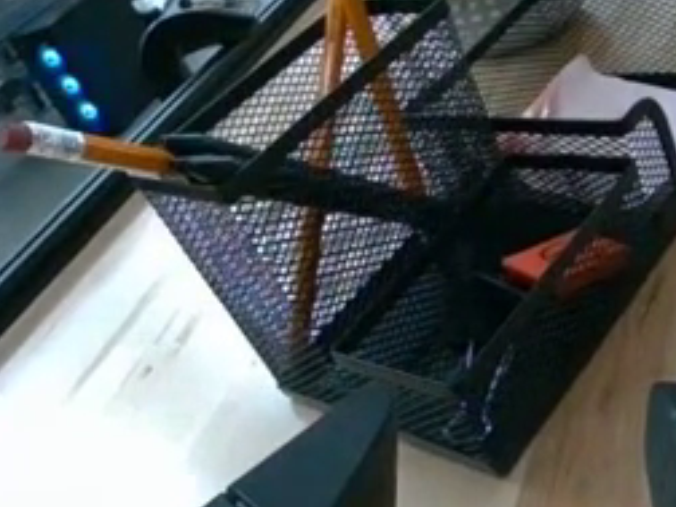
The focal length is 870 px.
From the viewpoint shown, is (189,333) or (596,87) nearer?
(596,87)

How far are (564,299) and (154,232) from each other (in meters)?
0.296

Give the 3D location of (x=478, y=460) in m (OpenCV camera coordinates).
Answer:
(0.042, 0.061, 0.251)

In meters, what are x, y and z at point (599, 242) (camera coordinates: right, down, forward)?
(0.082, -0.003, 0.265)

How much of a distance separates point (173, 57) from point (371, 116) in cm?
44.6

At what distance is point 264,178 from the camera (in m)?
0.262

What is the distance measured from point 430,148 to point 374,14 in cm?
5.4

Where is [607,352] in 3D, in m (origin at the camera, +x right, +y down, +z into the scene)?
(0.086, 0.032, 0.267)

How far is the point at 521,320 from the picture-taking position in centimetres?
24.4

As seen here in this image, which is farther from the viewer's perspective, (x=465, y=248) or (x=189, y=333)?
(x=189, y=333)

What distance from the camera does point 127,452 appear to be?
1.160 ft

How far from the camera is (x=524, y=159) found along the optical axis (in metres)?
0.306

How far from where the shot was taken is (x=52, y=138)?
0.238 metres

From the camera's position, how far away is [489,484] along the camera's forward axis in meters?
0.250

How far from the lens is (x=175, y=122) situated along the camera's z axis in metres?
0.607

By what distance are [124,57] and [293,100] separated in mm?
3783

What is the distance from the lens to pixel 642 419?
9.44 inches

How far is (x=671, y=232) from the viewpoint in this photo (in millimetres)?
291

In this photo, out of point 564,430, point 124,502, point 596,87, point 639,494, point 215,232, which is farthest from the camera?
point 596,87

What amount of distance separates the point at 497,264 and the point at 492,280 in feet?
0.073

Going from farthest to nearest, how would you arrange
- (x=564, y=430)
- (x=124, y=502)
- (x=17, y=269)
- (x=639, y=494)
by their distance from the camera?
1. (x=17, y=269)
2. (x=124, y=502)
3. (x=564, y=430)
4. (x=639, y=494)

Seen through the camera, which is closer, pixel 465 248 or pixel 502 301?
pixel 502 301

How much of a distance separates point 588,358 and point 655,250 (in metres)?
0.049
